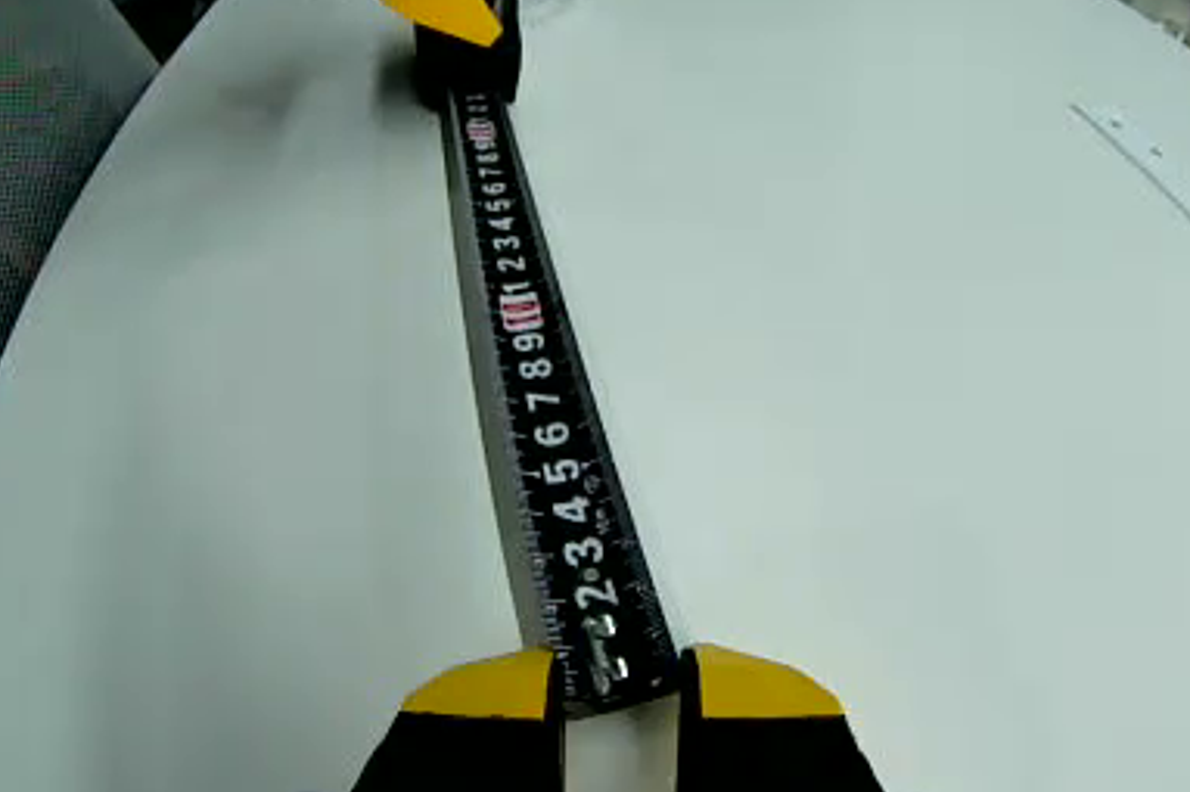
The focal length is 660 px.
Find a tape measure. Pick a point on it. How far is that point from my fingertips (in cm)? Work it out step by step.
Where the fingertips would meet: pixel (643, 625), depth ≈ 12.5 cm
Tape measure: pixel (557, 482), depth ≈ 14.6 cm
Ahead = object depth − fingertip depth = 14.6 − 12.5 = 2.1 cm
Right of the fingertips ≈ -1.9 cm
Down from the fingertips ≈ -2.6 cm
Total distance = √(ahead² + right² + down²) = √(2.1² + (-1.9)² + (-2.6)²) = 3.8 cm
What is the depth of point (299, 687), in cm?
11.5
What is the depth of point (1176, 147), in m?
0.34
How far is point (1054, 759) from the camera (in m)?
0.11
